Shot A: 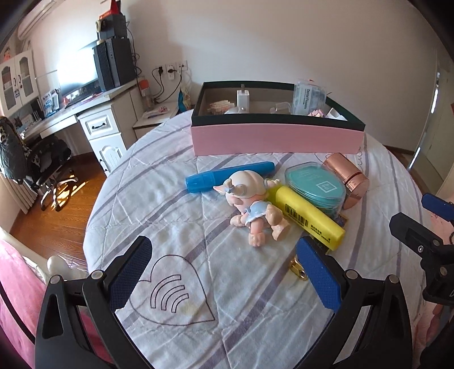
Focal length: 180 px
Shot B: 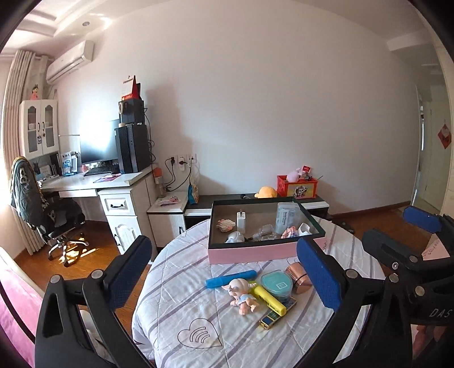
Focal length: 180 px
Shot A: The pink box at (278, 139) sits 9 inches from the camera.
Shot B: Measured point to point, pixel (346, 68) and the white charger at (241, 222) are 81 inches apart.
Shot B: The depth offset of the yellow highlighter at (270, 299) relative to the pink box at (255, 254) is -5 inches.
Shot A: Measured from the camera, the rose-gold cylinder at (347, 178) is 6 inches away.
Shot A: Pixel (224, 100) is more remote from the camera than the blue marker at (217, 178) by 8 inches.
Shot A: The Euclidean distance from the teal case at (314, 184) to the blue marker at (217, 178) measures 4 inches.
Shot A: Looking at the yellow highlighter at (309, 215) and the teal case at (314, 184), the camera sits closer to the yellow highlighter.
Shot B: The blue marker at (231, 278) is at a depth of 12 inches.
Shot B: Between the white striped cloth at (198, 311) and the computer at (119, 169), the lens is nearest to the white striped cloth.
